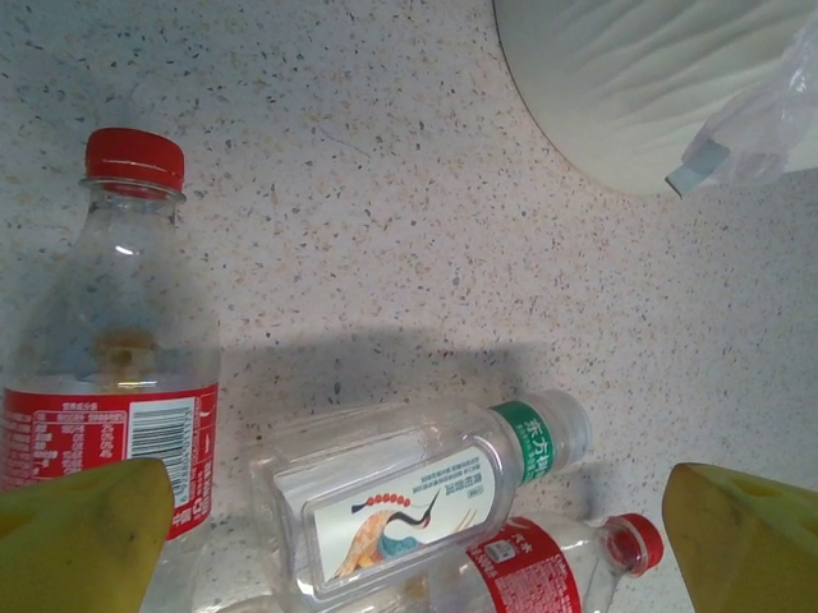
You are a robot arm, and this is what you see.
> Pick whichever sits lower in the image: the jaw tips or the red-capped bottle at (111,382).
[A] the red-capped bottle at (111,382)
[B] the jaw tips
[B] the jaw tips
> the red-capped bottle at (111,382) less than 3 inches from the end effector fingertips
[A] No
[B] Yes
[A] No
